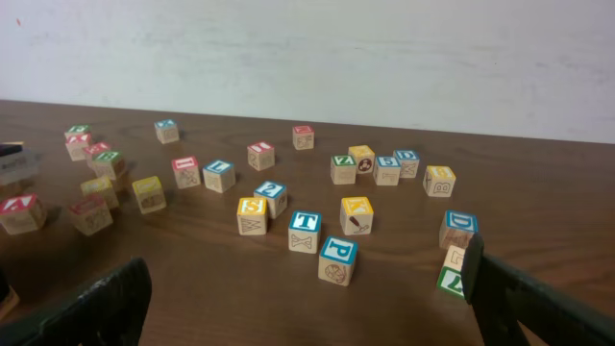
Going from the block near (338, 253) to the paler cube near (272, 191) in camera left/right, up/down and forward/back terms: 7 cm to the left, 5 cm up and 8 cm forward.
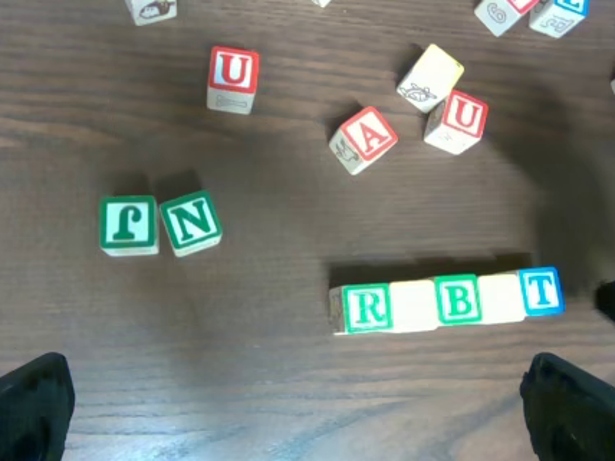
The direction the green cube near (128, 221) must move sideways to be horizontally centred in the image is right.
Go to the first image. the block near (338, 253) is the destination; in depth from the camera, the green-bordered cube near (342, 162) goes closer
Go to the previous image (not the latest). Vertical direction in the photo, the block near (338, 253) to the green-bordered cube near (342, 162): up.
